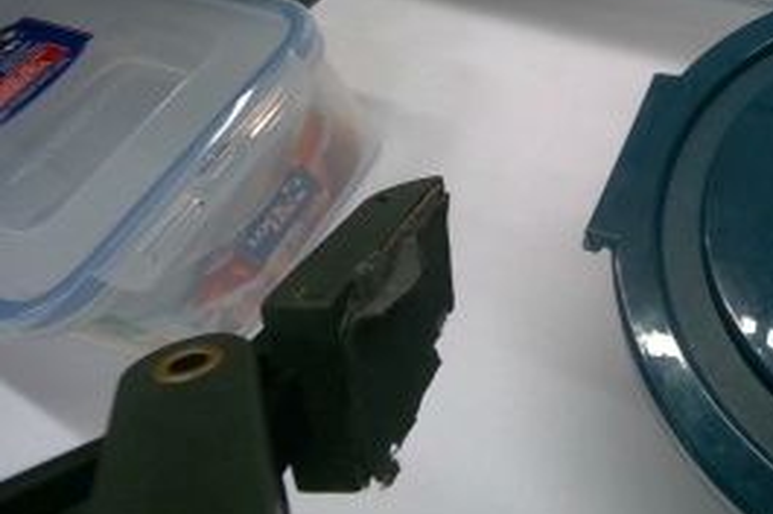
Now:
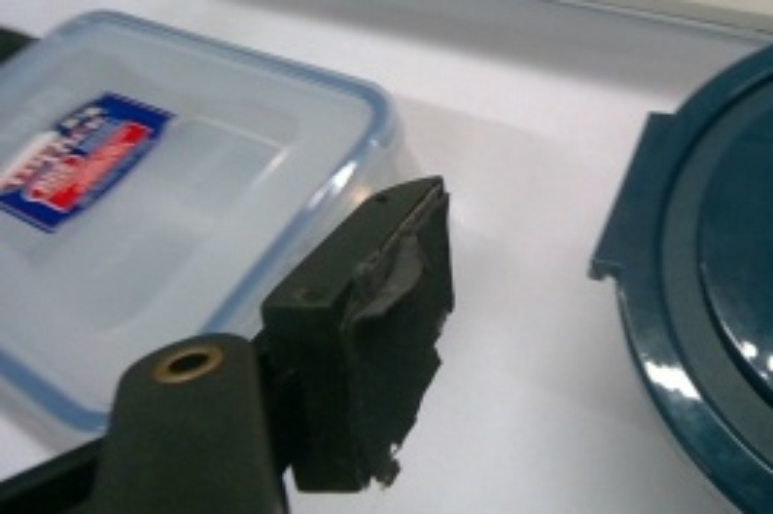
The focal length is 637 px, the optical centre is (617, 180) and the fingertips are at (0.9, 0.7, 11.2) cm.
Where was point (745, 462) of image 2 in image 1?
[743, 456]
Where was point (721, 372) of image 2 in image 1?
[722, 356]
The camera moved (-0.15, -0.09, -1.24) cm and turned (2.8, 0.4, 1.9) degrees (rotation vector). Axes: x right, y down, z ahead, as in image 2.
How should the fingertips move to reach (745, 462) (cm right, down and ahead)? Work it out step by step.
Match in image 1: (743, 456)
Lens distortion: small
With the camera's turn undone = (743, 456) rotated by (-2.8, -0.4, -1.9) degrees = (751, 489)
Parallax in y = 489 - 462 = 27 px
Pixels from centre = 489 - 180 = 309 px
Depth = (focal length · move down - pixels from centre · move ahead) / parallax = (637 · (-0.09) - 309 · (-1.24)) / 27 = (-57.33 - (-383.16)) / 27 = 325.83 / 27 = 12.1 cm
Right of the camera = (x - centre x) · depth / focal length = (745 - 617) · 12.1 / 637 = 2.4 cm
Down from the camera = (y - centre y) · depth / focal length = (462 - 180) · 12.1 / 637 = 5.4 cm
From the fingertips = (right, down, depth) - fingertips = (2.4, 5.4, 12.1) - (0.9, 0.7, 11.2) = (1.5, 4.7, 0.9) cm
Would the fingertips close on that exact spot? no
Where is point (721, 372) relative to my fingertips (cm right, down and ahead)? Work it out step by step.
Match in image 1: (722, 356)
Lens distortion: small
With the camera's turn undone = (722, 356) rotated by (-2.8, -0.4, -1.9) degrees = (725, 386)
Parallax in y = 386 - 372 = 14 px
Pixels from centre = 386 - 180 = 206 px
Depth = (focal length · move down - pixels from centre · move ahead) / parallax = (637 · (-0.09) - 206 · (-1.24)) / 14 = (-57.33 - (-255.44)) / 14 = 198.11 / 14 = 14.2 cm
Right of the camera = (x - centre x) · depth / focal length = (721 - 617) · 14.2 / 637 = 2.3 cm
Down from the camera = (y - centre y) · depth / focal length = (372 - 180) · 14.2 / 637 = 4.3 cm
From the fingertips = (right, down, depth) - fingertips = (2.3, 4.3, 14.2) - (0.9, 0.7, 11.2) = (1.4, 3.6, 3.0) cm
Would the fingertips close on that exact spot? no
